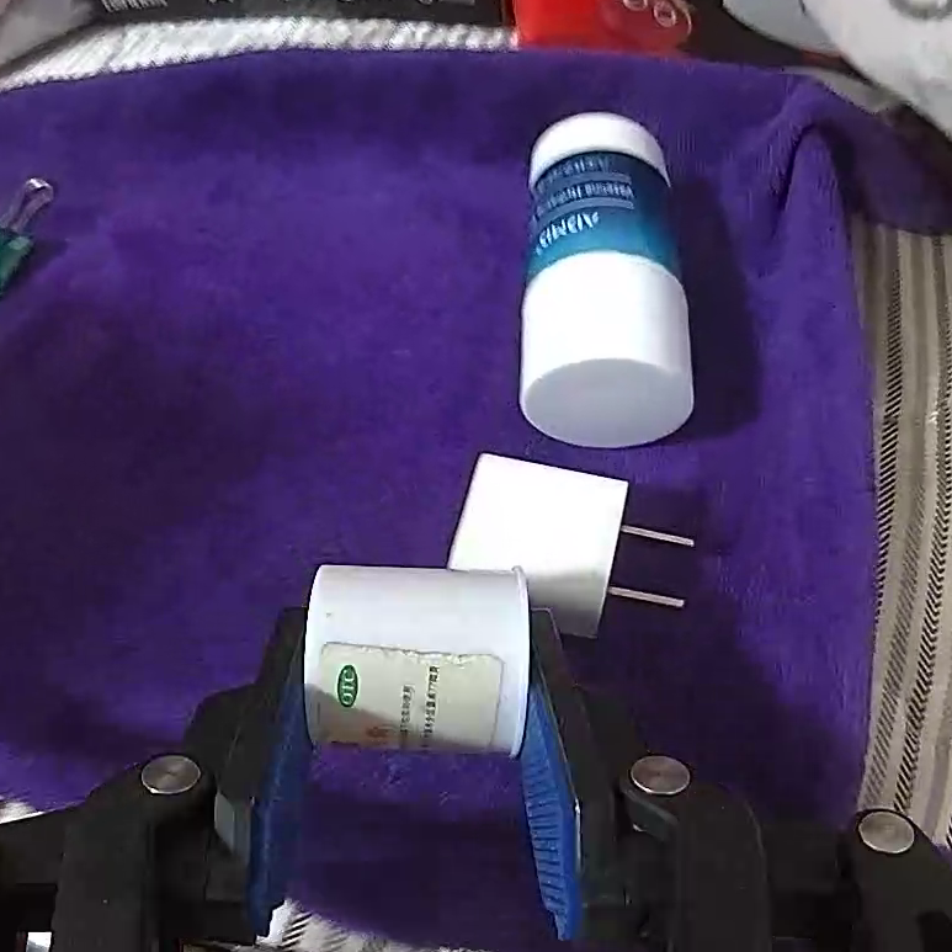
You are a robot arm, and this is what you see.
> Using the wrist camera's axes, express the position of the white plug seen at (543, 543) relative to the blue-and-white bottle seen at (605, 282) as left/right, up/down and forward/back distances.
left 1.5 cm; down 4.9 cm; back 1.4 cm
> Check this for me: is the blue-and-white bottle wider than 5.5 cm? Return a boolean.
false
